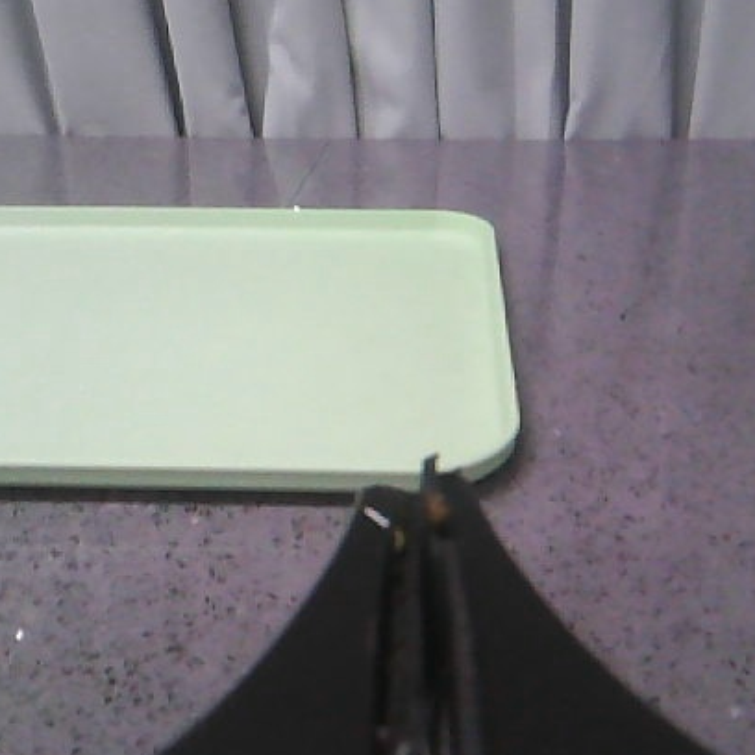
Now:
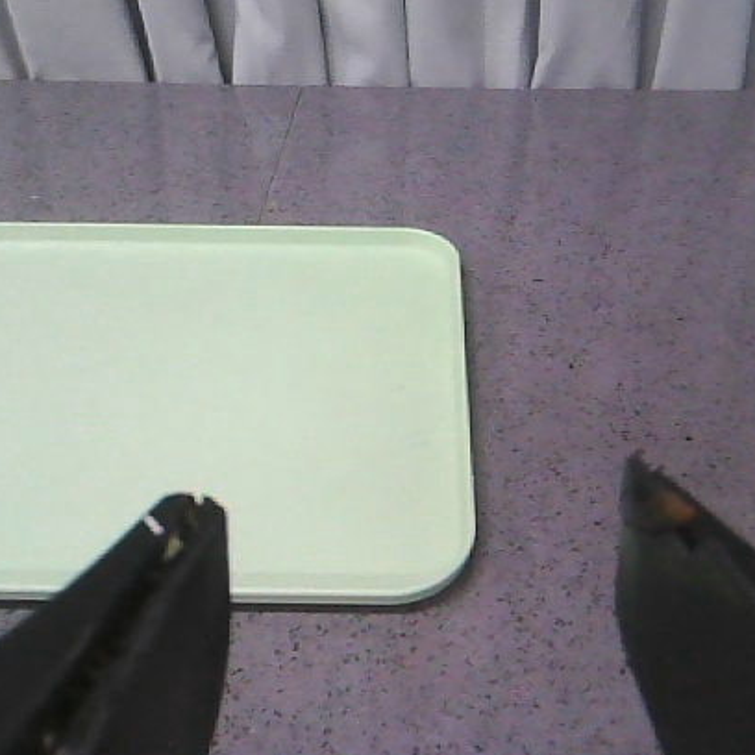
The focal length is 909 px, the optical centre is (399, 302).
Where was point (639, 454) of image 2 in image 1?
[710, 381]
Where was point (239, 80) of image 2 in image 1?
[269, 134]
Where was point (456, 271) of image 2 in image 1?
[490, 242]
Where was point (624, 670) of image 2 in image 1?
[714, 563]
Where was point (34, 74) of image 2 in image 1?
[65, 130]
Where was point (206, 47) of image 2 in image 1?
[237, 100]
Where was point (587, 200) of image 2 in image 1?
[629, 205]
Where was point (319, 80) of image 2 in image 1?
[348, 133]
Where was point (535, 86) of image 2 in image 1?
[568, 136]
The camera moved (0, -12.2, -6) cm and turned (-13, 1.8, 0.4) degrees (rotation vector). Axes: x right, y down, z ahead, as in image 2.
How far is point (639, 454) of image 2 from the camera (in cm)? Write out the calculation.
In image 1: (710, 381)
Lens distortion: small
Without the rotation = (710, 381) rotated by (13, -1.8, -0.4) degrees = (680, 172)
Disparity in y = 172 - 454 = -282 px
Pixels from centre = 172 - 302 = -130 px
Depth = (focal length · move down - pixels from centre · move ahead) / disparity = (909 · (-12.2) - (-130) · (-6)) / (-282) = (-11089.8 - 780) / (-282) = -11869.8 / (-282) = 42.1 cm
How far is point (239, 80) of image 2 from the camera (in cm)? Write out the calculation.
In image 1: (269, 134)
Lens distortion: small
Without the rotation = (269, 134) rotated by (13, -1.8, -0.4) degrees = (227, -93)
Disparity in y = -93 - 80 = -173 px
Pixels from centre = -93 - 302 = -395 px
Depth = (focal length · move down - pixels from centre · move ahead) / disparity = (909 · (-12.2) - (-395) · (-6)) / (-173) = (-11089.8 - 2370) / (-173) = -13459.8 / (-173) = 77.8 cm
